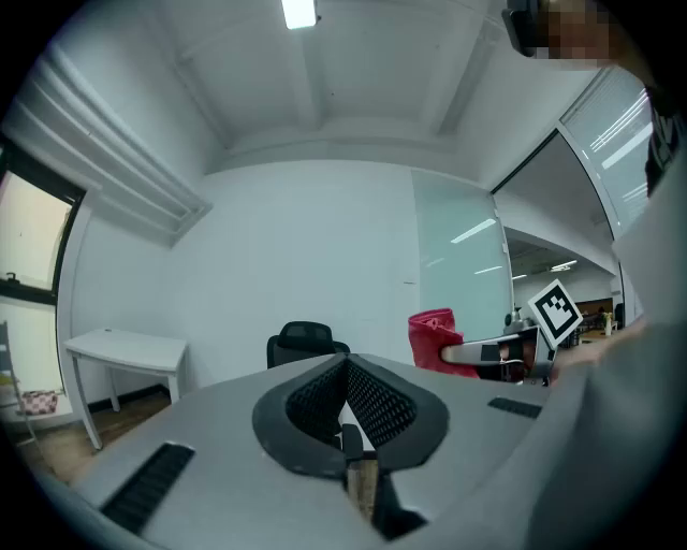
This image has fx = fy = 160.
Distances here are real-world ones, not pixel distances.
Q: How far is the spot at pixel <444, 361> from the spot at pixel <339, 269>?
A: 994 mm
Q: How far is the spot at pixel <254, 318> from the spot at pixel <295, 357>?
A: 428 mm
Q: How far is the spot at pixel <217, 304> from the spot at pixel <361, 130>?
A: 2411 mm
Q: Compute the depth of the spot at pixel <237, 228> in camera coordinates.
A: 1240 mm
